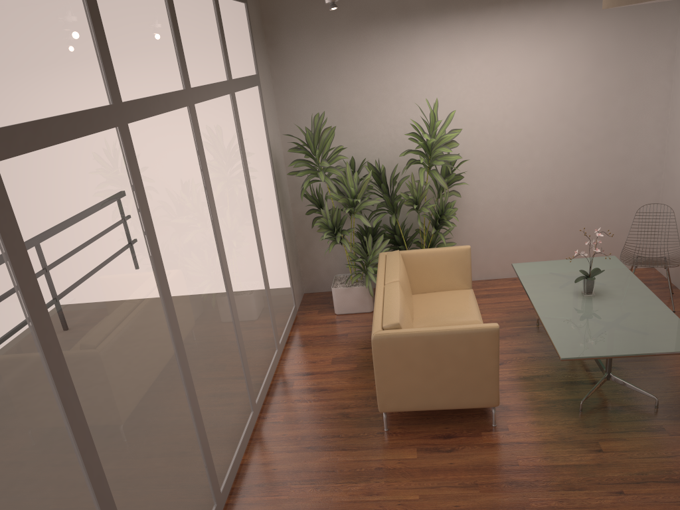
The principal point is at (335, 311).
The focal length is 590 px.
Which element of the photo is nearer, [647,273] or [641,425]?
[641,425]

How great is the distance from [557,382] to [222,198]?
116 inches

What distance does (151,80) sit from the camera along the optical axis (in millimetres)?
3133

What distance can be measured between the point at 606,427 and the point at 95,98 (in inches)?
146

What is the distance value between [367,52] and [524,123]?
5.77 ft

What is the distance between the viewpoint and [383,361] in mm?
4085

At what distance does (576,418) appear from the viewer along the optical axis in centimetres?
420

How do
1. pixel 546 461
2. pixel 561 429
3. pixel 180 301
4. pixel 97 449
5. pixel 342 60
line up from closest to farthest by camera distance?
pixel 97 449 < pixel 180 301 < pixel 546 461 < pixel 561 429 < pixel 342 60

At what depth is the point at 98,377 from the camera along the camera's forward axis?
242cm

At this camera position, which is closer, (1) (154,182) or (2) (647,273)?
(1) (154,182)

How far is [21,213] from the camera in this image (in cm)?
201

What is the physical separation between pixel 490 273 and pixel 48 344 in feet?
17.9

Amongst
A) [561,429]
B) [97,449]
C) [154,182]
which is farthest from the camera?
[561,429]

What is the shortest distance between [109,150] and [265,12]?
392 cm

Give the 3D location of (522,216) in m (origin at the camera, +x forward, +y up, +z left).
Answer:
(6.43, 1.04, -2.05)

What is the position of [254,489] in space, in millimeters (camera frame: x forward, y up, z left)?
(3913, -1187, 546)

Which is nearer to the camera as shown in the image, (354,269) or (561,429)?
(561,429)

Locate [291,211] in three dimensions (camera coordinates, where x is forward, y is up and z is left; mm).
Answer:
(6623, 1135, 503)

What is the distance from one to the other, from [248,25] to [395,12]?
1489 mm

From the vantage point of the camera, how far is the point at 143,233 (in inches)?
115

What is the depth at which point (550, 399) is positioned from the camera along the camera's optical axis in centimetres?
445

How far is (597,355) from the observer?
12.7ft

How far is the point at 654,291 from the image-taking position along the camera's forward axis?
5.95 meters
